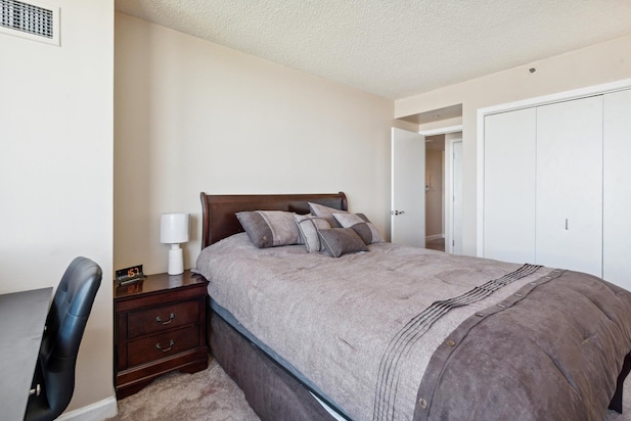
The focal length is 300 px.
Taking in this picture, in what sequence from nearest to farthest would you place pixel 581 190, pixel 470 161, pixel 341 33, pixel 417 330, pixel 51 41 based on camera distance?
pixel 417 330 < pixel 51 41 < pixel 341 33 < pixel 581 190 < pixel 470 161

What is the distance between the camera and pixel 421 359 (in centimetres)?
94

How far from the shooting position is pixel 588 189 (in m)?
3.04

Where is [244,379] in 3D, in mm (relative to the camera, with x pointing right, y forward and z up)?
(-421, 1800, -1006)

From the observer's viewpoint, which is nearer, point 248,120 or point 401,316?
point 401,316

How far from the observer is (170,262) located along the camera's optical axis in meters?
2.35

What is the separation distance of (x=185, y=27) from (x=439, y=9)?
77.6 inches

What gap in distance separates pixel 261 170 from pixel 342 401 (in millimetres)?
2322

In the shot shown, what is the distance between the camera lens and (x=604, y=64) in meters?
2.87

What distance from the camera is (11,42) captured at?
58.8 inches

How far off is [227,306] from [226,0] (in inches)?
82.4

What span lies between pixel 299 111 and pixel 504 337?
114 inches

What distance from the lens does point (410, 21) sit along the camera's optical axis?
2.41 m

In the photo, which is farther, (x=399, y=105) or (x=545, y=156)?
(x=399, y=105)

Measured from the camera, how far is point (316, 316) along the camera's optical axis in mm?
1295

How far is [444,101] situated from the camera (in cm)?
397

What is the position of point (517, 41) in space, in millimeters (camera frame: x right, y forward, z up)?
(1827, 2785, 1528)

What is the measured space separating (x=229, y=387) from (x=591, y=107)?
401cm

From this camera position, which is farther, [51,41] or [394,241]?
[394,241]

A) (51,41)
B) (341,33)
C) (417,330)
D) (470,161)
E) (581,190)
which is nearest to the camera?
(417,330)

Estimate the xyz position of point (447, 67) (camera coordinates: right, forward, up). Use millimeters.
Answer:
(1427, 3329, 1545)

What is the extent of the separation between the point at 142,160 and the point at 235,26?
4.29 feet

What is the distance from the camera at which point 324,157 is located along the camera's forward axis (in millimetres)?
3610
